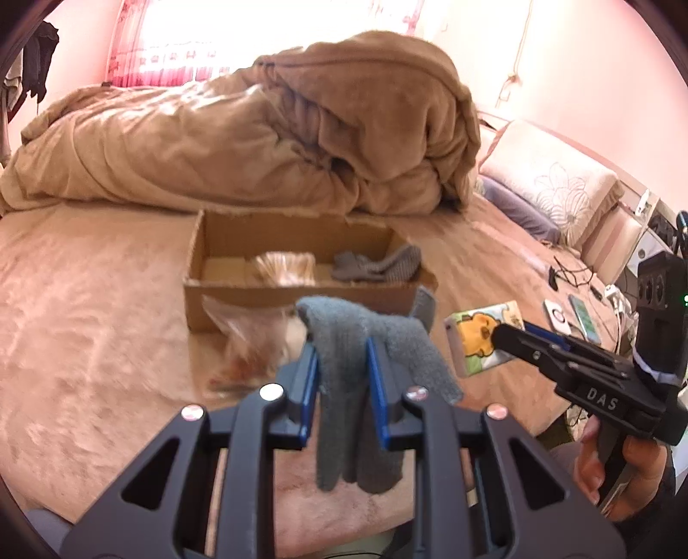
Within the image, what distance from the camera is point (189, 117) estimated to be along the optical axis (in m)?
0.324

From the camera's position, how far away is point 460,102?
370mm

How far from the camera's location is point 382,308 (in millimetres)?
265

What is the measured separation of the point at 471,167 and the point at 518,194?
0.779 m

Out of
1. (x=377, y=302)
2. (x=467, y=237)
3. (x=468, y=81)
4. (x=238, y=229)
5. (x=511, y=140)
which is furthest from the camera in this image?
(x=468, y=81)

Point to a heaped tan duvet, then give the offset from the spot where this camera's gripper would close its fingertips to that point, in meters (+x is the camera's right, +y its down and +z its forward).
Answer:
(275, 142), offset (-0.110, -0.261, 0.256)

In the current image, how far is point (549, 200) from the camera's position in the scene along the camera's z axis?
33.87 inches

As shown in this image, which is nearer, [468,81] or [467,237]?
[467,237]

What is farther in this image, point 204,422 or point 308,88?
point 308,88

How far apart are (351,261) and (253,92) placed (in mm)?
331

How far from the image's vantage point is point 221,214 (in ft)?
0.886

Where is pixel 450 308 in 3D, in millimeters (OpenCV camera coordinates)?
(155, 44, 355)

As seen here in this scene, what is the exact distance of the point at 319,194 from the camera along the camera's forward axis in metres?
0.462

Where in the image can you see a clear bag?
(284, 266)

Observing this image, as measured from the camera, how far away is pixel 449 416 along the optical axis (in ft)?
0.206

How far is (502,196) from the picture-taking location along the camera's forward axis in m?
1.011

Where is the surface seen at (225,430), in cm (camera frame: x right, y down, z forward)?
(-3.4, 4.5, 6.3)

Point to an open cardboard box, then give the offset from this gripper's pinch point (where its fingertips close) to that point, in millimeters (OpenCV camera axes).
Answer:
[241, 296], offset (-80, -20, 69)

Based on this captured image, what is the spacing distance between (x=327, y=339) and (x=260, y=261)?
0.198 m

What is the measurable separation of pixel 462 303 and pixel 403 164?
0.262 m

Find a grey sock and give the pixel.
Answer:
(344, 400)
